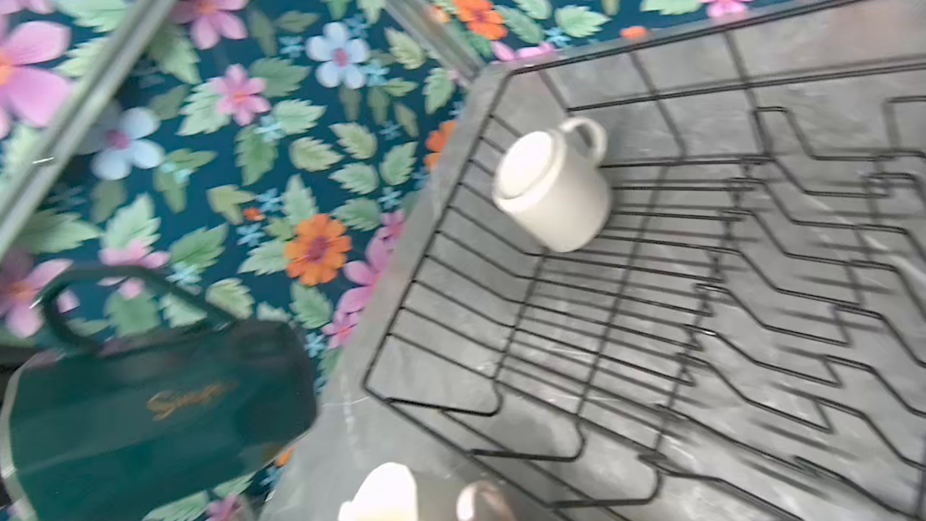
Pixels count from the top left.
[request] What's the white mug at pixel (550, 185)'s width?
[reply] 4.2 inches
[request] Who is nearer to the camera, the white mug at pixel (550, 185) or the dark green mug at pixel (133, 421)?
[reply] the dark green mug
